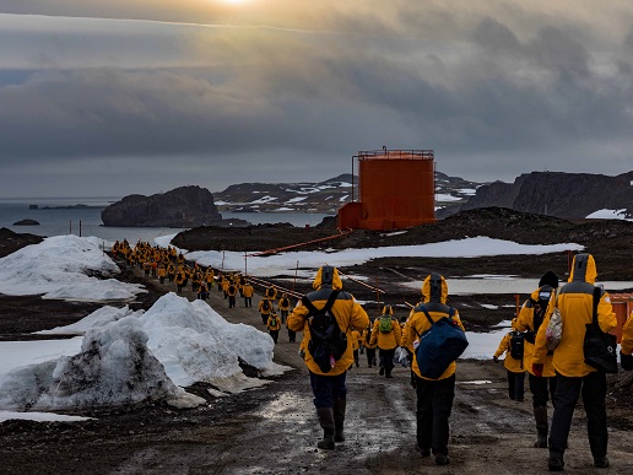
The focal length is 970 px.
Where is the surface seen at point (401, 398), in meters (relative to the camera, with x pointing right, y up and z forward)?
(1.37, -2.59, 15.67)

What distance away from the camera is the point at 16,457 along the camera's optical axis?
9663 millimetres

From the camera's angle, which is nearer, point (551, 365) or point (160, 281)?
point (551, 365)

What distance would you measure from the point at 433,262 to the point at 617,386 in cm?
4396

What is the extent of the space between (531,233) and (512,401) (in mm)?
57132

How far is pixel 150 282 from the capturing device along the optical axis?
49477 millimetres

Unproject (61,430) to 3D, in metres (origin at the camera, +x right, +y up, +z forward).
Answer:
(-3.10, -2.35, 11.91)

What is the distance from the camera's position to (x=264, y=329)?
30122mm

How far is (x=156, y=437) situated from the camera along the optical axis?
441 inches

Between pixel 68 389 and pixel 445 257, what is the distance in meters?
52.2

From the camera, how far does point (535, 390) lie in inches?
429

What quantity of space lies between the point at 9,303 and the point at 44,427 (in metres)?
32.1

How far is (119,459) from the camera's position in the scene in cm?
963

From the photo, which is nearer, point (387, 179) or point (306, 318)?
point (306, 318)

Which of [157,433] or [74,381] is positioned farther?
[74,381]

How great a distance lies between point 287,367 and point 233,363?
11.6ft

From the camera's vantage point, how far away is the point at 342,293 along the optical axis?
10559mm

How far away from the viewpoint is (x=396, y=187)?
75539 mm

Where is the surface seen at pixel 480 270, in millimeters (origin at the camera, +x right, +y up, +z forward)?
(9304, -1882, 55147)

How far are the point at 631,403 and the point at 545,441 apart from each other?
5.08 metres

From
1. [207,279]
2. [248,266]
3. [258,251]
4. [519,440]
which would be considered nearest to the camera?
[519,440]

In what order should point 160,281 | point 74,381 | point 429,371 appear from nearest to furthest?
1. point 429,371
2. point 74,381
3. point 160,281

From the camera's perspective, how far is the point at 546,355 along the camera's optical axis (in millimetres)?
9669
